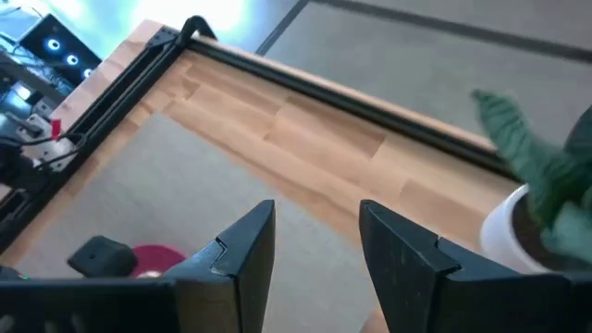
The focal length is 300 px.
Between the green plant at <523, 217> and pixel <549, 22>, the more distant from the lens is pixel <549, 22>.
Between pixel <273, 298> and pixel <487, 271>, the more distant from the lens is pixel <273, 298>.
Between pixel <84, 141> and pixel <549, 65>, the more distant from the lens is pixel <549, 65>.
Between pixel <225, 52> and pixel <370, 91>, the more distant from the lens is pixel <370, 91>.
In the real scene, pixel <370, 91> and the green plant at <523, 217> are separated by 1.308 meters, point to point.
